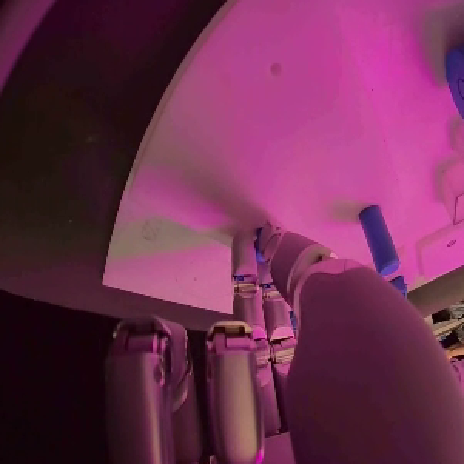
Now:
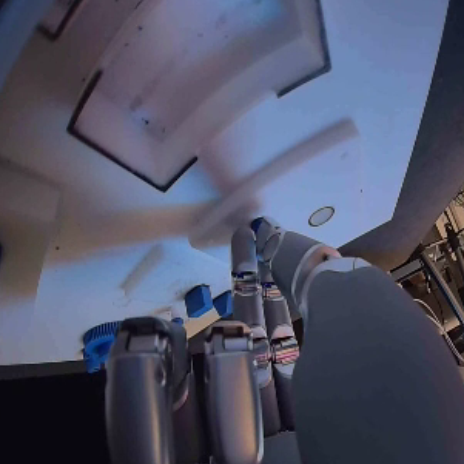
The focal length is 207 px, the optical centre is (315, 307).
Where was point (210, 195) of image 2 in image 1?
[443, 226]
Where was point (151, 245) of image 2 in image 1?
[404, 246]
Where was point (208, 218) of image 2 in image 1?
[435, 237]
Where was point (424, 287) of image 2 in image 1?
out of view
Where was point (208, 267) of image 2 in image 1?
[414, 265]
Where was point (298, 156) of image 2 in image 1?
out of view
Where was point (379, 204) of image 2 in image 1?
out of view
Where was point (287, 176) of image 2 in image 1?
out of view
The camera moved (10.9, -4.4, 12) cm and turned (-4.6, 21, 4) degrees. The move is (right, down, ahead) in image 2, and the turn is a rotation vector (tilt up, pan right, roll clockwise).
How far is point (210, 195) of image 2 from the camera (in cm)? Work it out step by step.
Match in image 1: (443, 226)
Lens distortion: too large to triangulate
Depth ≈ 9.5 cm
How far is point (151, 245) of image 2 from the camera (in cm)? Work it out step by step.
Match in image 1: (404, 246)
Lens distortion: too large to triangulate
Depth ≈ 9.9 cm
